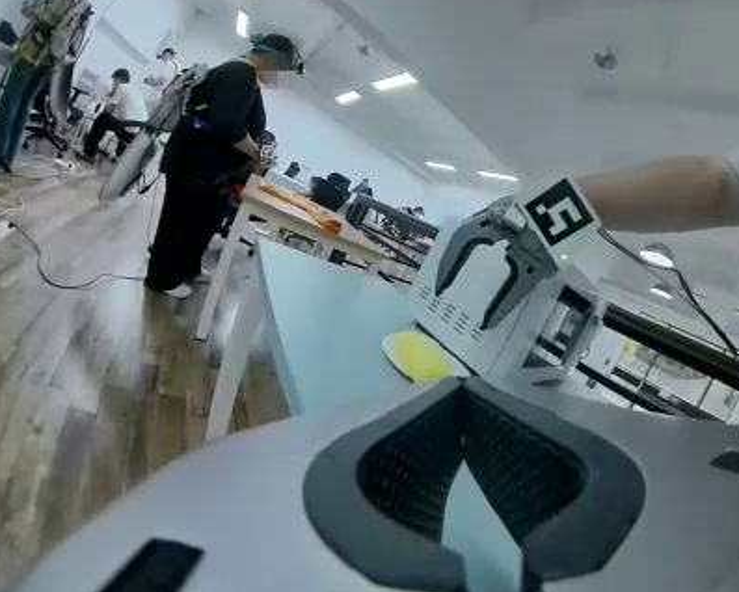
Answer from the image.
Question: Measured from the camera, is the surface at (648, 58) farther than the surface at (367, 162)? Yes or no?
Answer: No.

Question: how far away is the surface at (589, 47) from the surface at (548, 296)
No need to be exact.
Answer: Roughly 11 ft.

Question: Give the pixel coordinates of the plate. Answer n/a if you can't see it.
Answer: (389, 347)

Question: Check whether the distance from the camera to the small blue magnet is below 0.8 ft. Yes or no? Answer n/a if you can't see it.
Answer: n/a

